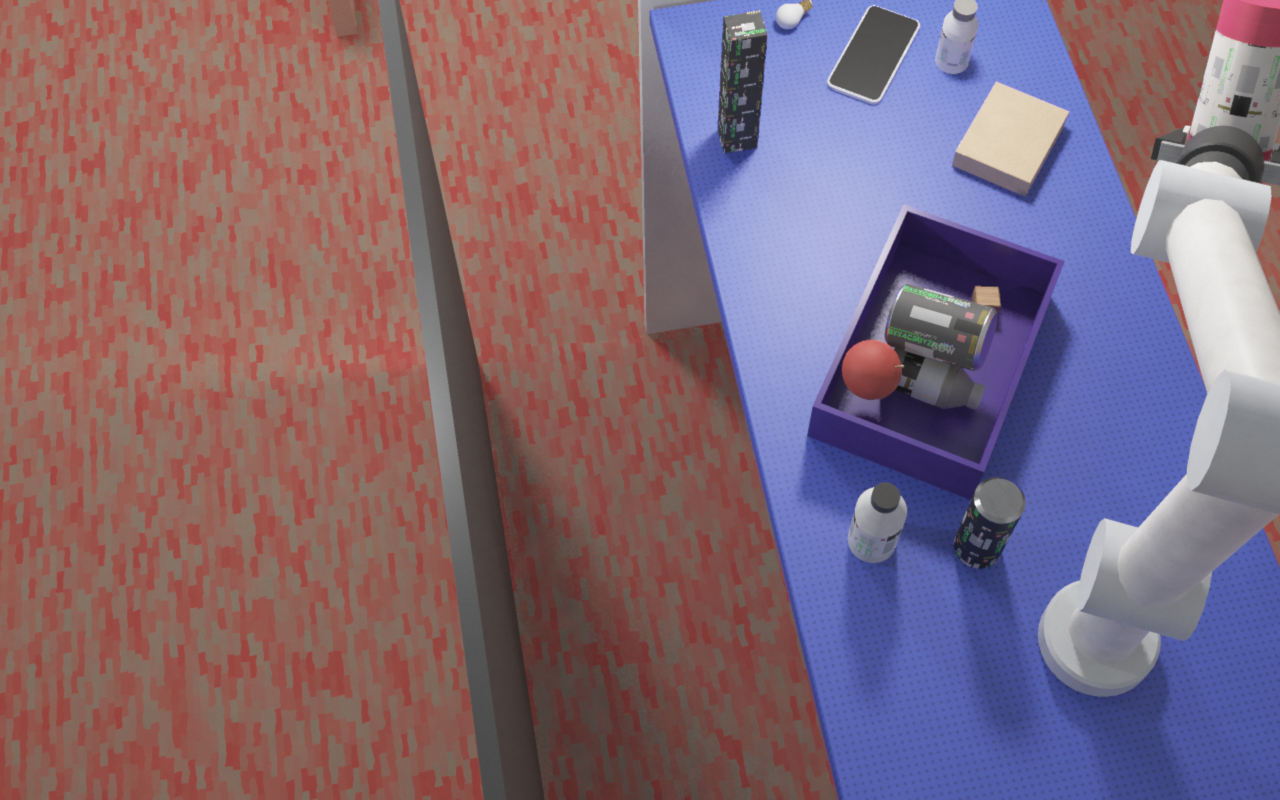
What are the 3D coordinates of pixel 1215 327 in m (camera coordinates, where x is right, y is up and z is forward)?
(0.466, 0.059, 1.213)

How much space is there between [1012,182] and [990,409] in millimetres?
321

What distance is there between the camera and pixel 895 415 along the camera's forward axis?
174.8cm

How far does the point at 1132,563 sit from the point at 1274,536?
4.676ft

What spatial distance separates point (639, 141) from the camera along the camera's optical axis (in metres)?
3.052

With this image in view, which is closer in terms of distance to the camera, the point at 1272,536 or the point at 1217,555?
the point at 1217,555

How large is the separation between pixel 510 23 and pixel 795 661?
4.975ft

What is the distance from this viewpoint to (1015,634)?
5.326 ft

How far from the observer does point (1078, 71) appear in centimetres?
312.3

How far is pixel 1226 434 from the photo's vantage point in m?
1.067

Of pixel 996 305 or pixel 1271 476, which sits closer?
pixel 1271 476

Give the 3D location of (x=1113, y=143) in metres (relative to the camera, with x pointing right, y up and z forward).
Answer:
(0.958, 0.519, 3.034)

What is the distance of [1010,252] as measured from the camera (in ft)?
5.835

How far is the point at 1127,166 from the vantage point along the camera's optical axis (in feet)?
9.865

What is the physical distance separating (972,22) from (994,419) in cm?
53.5

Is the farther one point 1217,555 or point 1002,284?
point 1002,284

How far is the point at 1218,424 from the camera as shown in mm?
1084
